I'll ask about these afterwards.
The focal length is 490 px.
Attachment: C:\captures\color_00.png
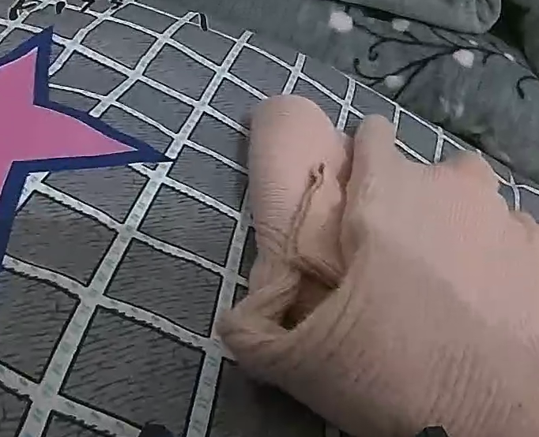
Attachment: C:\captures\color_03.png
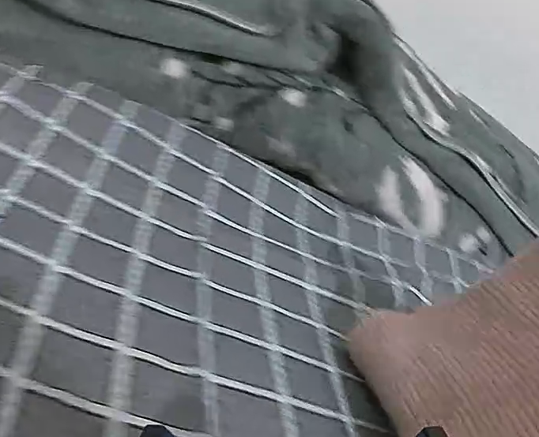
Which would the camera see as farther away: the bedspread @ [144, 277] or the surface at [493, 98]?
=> the surface at [493, 98]
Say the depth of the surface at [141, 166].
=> roughly 331 mm
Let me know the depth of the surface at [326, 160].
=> roughly 460 mm
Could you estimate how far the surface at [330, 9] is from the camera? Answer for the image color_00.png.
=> roughly 378 mm
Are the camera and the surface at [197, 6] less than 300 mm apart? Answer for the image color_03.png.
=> no
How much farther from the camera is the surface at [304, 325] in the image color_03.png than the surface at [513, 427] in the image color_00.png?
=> 177 mm
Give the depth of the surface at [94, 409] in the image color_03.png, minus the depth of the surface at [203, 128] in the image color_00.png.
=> -90 mm
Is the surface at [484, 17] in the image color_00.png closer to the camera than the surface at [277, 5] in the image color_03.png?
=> yes
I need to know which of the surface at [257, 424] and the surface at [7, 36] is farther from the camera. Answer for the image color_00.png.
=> the surface at [7, 36]
